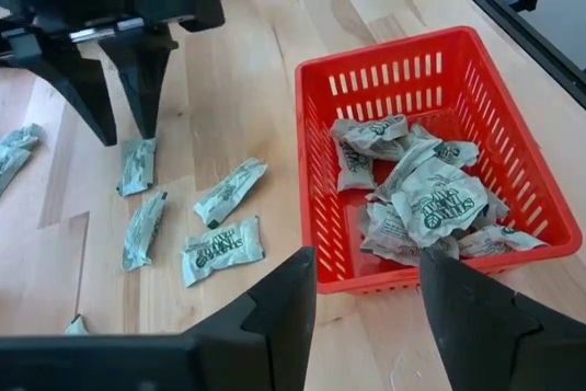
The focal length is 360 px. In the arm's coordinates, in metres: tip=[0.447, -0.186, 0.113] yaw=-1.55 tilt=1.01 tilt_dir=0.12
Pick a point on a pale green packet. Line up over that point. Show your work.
Pale green packet: at (135, 182)
Spot straight below the gripper: (385, 345)
Offset right in the picture ≈ -0.181 m
Offset up in the picture ≈ 0.124 m
Picture right, in the arm's axes = (cos(yaw), sin(yaw)) = (cos(-1.55), sin(-1.55)) = (0.021, -1.000)
Picture up, in the arm's axes = (-sin(yaw), cos(yaw)) = (1.000, 0.021)
Move = offset right * picture right + offset up * picture up = -0.181 * (0.021, -1.000) + 0.124 * (1.000, 0.021) = (0.120, 0.184) m
New position = tip + move = (0.447, -0.186) + (0.120, 0.184) = (0.567, -0.002) m
Distance to move = sqrt(0.120^2 + 0.184^2) = 0.220 m
Already lined up (within 0.02 m)? 0.220 >= 0.02, so no
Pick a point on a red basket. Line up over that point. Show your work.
Red basket: at (425, 77)
Spot straight below the gripper: (385, 345)
Offset right in the picture ≈ 0.041 m
Offset up in the picture ≈ 0.156 m
Picture right, in the arm's axes = (cos(yaw), sin(yaw)) = (cos(-1.55), sin(-1.55)) = (0.021, -1.000)
Picture up, in the arm's axes = (-sin(yaw), cos(yaw)) = (1.000, 0.021)
Move = offset right * picture right + offset up * picture up = 0.041 * (0.021, -1.000) + 0.156 * (1.000, 0.021) = (0.157, -0.038) m
New position = tip + move = (0.447, -0.186) + (0.157, -0.038) = (0.604, -0.224) m
Distance to move = sqrt(0.157^2 + (-0.038)^2) = 0.162 m
Already lined up (within 0.02 m)? 0.162 >= 0.02, so no
